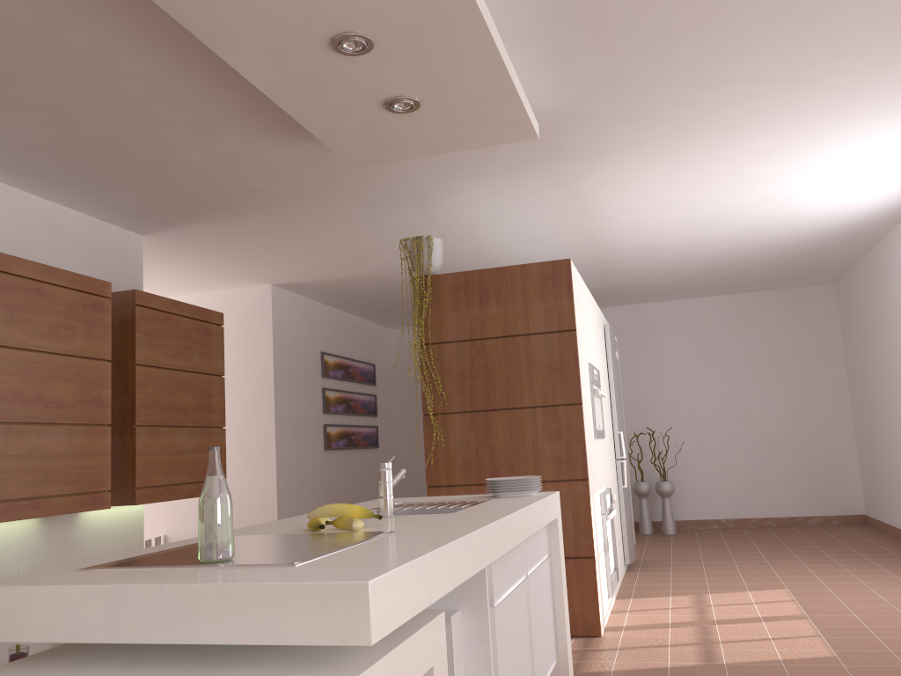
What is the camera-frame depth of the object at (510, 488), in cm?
317.8
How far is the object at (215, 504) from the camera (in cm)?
160.5
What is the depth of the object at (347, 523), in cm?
213.2
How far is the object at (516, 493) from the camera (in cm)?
317.5
